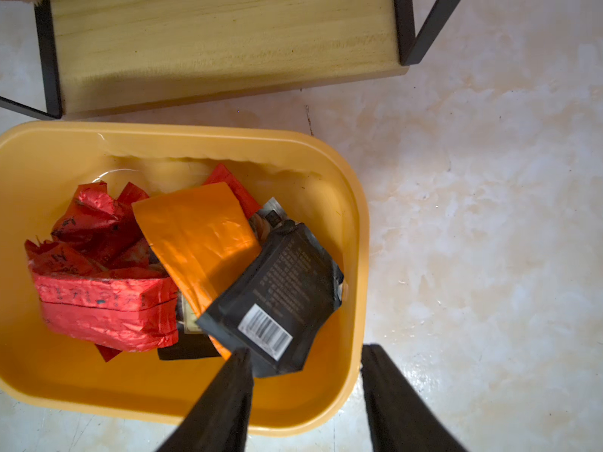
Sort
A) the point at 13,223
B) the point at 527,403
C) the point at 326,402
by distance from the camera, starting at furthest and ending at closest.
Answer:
the point at 527,403 → the point at 13,223 → the point at 326,402

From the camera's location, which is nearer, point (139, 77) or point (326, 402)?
point (326, 402)

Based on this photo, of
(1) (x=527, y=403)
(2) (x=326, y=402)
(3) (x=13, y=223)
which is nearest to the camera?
(2) (x=326, y=402)

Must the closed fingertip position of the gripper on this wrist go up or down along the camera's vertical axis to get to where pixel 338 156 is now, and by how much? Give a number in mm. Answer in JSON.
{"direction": "up", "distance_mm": 86}

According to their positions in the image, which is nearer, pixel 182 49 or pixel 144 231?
pixel 144 231

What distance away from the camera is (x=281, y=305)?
0.153 m

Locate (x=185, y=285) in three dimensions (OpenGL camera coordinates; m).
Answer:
(-0.070, -0.033, -0.153)

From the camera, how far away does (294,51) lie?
19.7 centimetres

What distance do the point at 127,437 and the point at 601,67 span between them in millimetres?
484

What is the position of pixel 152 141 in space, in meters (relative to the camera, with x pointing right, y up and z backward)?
(-0.092, 0.049, -0.157)

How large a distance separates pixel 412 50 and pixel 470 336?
204mm

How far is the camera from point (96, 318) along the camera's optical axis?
160 mm

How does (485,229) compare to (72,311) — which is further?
(485,229)

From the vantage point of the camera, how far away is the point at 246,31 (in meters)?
0.199

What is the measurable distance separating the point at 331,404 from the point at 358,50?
228 mm

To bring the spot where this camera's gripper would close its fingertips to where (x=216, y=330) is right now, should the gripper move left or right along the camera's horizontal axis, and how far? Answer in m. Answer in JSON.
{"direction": "left", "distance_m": 0.048}

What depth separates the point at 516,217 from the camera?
0.643 ft

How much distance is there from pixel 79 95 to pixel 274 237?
8.14 inches

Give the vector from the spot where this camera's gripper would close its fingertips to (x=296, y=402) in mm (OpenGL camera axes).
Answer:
(-5, -58, -70)

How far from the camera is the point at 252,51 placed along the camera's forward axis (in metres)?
0.199

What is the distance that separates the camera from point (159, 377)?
0.189 m

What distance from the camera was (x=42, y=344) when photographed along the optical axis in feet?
0.614

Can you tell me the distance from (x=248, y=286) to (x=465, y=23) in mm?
245

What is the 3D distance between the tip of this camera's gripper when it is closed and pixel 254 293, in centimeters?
6.0

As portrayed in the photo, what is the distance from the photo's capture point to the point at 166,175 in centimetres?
21.1

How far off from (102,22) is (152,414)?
0.922 ft

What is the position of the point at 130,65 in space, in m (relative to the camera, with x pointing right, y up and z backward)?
(-0.141, 0.123, -0.208)
